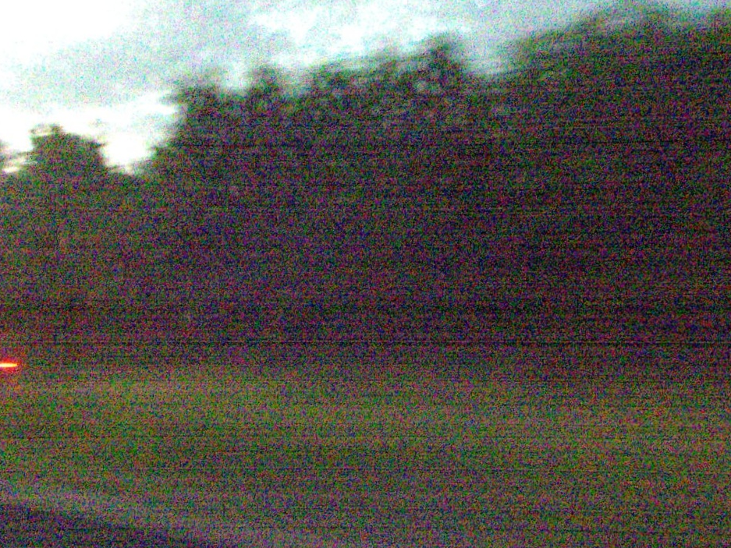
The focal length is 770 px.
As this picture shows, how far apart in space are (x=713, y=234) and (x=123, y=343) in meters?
20.0

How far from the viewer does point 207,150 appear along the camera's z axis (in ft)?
91.8

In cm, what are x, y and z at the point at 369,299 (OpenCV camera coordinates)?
(8, 84, 2593)

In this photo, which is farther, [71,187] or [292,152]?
[71,187]

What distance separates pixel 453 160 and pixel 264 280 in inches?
350

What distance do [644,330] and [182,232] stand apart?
16.3 meters

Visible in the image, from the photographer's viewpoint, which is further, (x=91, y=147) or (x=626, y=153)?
(x=91, y=147)

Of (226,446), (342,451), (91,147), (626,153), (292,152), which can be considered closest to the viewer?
(342,451)

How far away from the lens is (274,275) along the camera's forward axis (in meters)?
27.1

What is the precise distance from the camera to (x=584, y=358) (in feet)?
77.1

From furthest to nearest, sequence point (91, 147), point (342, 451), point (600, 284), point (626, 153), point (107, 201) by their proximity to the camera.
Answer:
point (91, 147) → point (107, 201) → point (626, 153) → point (600, 284) → point (342, 451)

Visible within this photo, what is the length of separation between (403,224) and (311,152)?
5.91m

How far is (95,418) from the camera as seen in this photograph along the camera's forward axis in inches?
332

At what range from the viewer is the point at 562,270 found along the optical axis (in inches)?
976

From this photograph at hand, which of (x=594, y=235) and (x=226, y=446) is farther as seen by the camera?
(x=594, y=235)

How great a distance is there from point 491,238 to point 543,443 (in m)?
18.5

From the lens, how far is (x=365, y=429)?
7.09m

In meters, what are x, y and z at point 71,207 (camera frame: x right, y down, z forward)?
(-12.74, -2.76, 32.26)

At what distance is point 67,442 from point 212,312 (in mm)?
17778

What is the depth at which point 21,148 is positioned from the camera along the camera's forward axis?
46452 millimetres

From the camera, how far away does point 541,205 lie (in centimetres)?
2370

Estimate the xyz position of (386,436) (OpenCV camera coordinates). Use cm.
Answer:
(18, 140, 685)

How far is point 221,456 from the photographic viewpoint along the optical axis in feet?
25.2
